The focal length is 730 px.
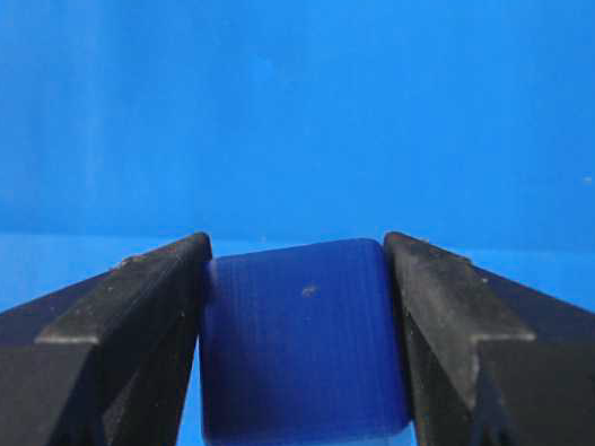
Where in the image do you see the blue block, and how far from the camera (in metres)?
(304, 343), 0.128 metres

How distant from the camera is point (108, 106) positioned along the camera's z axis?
370mm

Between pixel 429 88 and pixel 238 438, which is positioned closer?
pixel 238 438

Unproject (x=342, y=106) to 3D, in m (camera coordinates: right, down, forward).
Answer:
(0.023, -0.060, 0.381)

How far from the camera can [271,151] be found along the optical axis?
1.233 feet

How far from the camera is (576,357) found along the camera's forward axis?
0.083 m

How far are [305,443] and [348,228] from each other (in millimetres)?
260

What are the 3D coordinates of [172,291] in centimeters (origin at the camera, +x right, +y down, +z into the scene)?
(-2.3, 1.3, 13.3)

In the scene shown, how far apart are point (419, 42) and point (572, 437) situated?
13.11 inches

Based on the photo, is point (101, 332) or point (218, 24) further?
point (218, 24)

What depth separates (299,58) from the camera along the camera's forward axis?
1.252ft

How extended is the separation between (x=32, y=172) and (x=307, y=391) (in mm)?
279

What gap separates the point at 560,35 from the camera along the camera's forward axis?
393 mm

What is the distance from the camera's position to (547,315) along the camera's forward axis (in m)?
0.097

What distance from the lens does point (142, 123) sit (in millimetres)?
371

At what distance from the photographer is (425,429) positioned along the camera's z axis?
0.400ft

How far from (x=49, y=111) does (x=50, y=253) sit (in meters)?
0.071

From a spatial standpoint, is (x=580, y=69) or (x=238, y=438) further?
(x=580, y=69)
